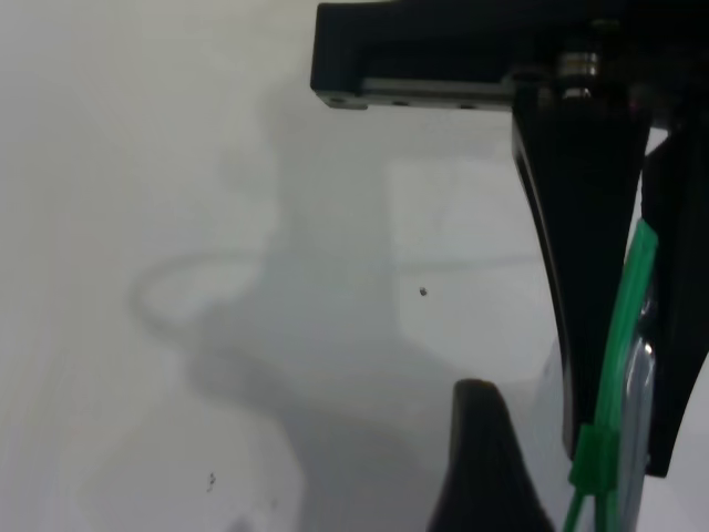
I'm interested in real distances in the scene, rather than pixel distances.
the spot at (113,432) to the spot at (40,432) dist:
2.9 cm
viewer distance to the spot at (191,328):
32.7 cm
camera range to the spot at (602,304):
13.9 cm
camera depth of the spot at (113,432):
30.0 cm
